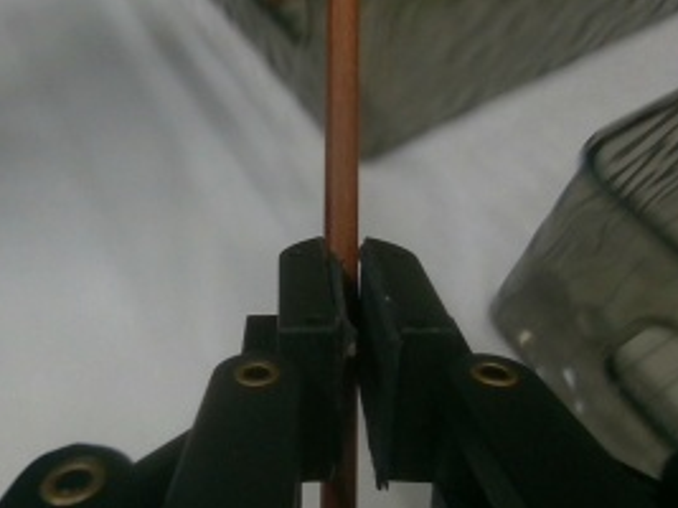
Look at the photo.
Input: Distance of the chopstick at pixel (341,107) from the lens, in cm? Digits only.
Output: 9.9
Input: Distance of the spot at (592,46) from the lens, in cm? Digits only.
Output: 24.8
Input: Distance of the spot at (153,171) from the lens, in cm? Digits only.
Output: 20.9
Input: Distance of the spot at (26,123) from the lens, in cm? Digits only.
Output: 21.9
